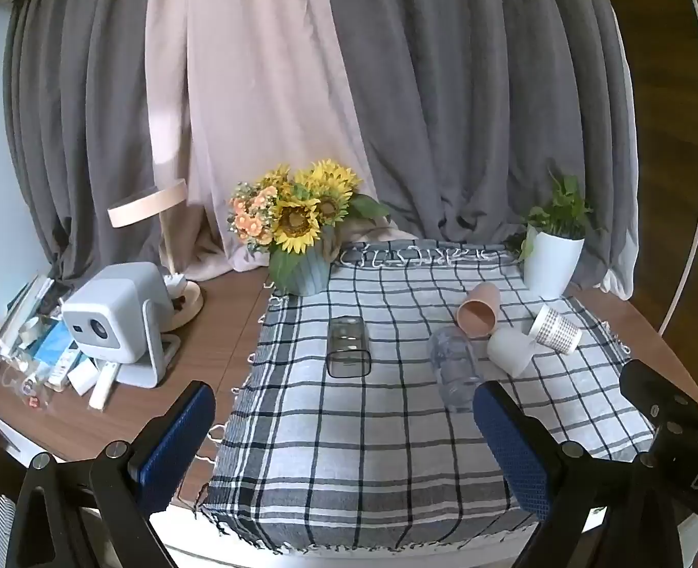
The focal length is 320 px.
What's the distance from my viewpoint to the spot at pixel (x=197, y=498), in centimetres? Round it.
29
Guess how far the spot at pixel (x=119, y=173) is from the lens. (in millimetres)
613
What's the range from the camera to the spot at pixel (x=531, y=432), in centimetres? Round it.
7
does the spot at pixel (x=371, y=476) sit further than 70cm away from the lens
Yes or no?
No
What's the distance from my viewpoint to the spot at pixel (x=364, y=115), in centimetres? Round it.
66
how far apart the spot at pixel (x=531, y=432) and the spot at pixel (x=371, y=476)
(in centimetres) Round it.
32
